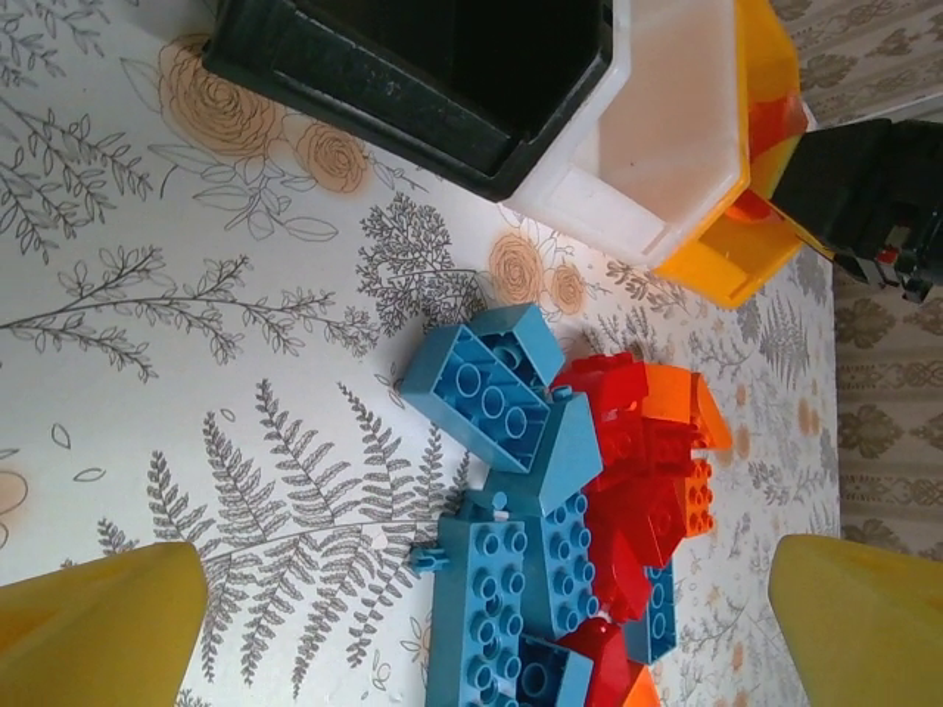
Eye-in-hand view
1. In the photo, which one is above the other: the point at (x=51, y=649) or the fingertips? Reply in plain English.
The fingertips appear above the point at (x=51, y=649) in the photo.
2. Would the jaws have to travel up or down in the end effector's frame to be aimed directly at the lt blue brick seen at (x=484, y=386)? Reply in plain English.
Go down.
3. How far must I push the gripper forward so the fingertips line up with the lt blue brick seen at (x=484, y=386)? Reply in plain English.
13.2cm more.
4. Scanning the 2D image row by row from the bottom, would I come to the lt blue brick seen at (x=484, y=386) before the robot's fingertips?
No.
